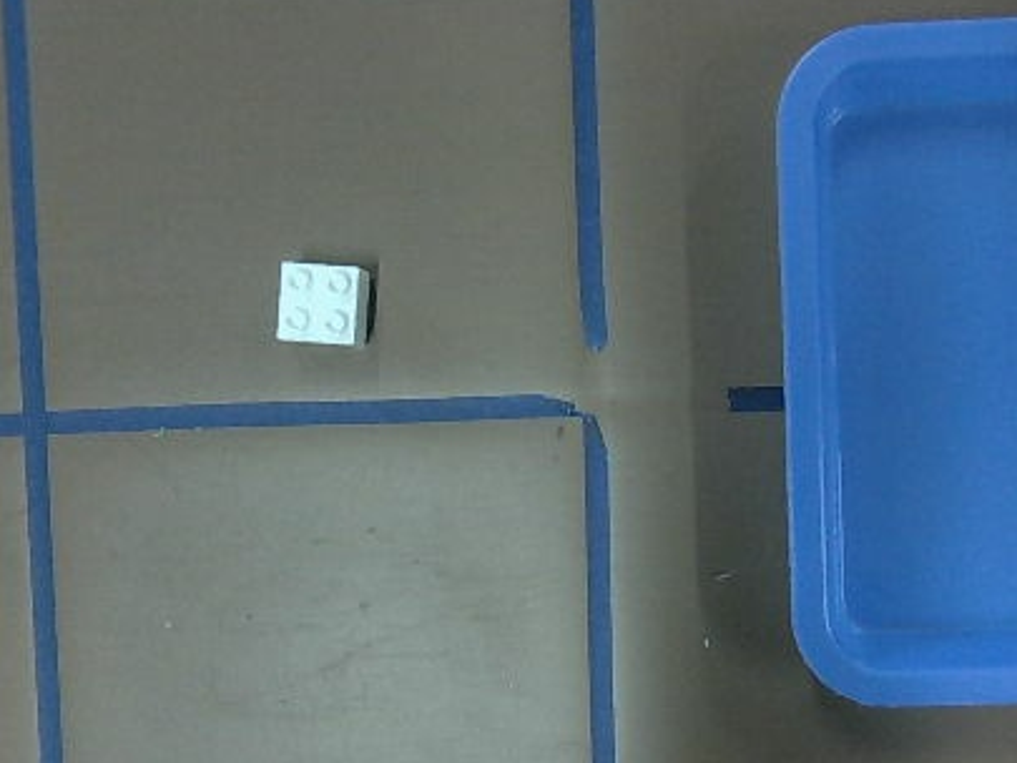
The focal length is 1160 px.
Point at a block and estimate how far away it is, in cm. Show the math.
Position in the image: (325, 302)
Edges: (279, 301), (366, 306)
Size in the image = √((366 - 279)² + (306 - 301)²) = 87 px
Actual size ≈ 3.7 cm
Depth = focal length · actual size / size in the image = 1160 · 3.7 / 87 = 49.3 cm
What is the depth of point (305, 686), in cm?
50.5
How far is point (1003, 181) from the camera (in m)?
0.479
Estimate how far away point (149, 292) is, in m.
0.497
